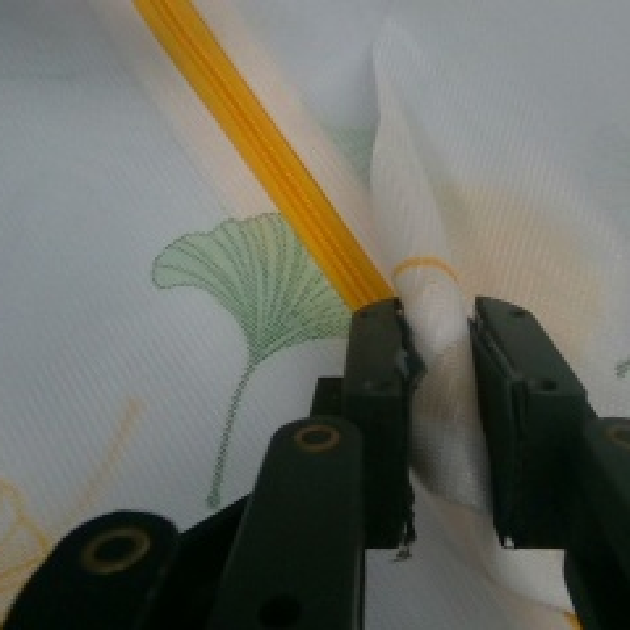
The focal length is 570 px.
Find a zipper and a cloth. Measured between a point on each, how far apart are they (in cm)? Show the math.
Zipper: at (258, 145), depth ≈ 13.2 cm
Cloth: at (439, 355), depth ≈ 8.8 cm
Offset across the image ≈ 5.9 cm
Depth offset = 13.2 - 8.8 = 4.4 cm
Straight-line distance = sqrt(offset across the image^2 + depth offset^2) = sqrt(5.9^2 + 4.4^2) = 7.4 cm
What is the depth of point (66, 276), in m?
0.120
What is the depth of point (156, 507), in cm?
10.7
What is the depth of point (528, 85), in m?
0.139
